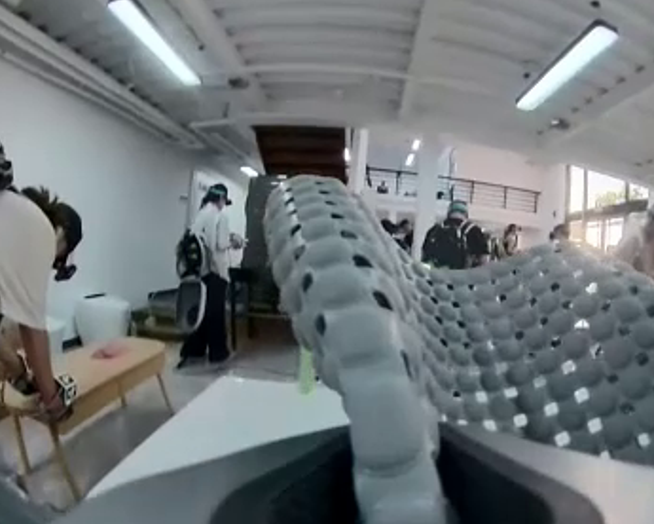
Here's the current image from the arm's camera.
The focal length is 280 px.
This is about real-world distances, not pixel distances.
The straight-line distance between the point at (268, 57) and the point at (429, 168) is 2.07 metres.
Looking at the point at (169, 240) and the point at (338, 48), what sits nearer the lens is the point at (338, 48).
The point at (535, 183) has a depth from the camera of 4.53 metres.
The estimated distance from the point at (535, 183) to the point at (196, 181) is 6.14 metres.
